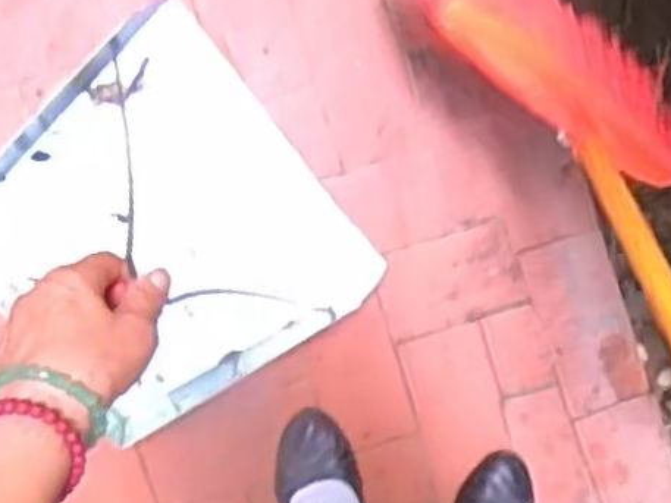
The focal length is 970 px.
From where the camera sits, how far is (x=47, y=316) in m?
0.42

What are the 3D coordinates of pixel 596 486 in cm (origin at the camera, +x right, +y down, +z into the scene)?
(28.5, 25.6, 107.6)

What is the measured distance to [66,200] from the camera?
3.176 ft

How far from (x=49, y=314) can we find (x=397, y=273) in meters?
0.62

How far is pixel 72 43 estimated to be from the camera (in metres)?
0.94

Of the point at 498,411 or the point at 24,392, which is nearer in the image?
the point at 24,392

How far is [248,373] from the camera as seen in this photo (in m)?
0.95

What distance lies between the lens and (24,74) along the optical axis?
93.7 centimetres

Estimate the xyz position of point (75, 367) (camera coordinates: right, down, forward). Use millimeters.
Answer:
(-109, 49, 400)

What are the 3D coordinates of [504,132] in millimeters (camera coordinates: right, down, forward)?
(175, -124, 1010)

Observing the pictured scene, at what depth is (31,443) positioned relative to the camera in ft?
1.20

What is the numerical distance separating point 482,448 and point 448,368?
98mm

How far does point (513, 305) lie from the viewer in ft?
3.40

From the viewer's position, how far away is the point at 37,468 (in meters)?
0.36

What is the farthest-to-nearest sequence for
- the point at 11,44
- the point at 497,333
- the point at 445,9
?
1. the point at 497,333
2. the point at 11,44
3. the point at 445,9

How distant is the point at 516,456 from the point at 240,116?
0.47 m

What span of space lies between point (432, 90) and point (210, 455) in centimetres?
44.8

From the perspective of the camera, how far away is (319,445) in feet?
3.29

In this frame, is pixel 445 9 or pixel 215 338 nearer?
pixel 445 9

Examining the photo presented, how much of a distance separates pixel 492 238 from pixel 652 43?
0.887ft

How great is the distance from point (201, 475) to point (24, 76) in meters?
0.45

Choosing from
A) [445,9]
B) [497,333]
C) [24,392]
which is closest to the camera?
[24,392]
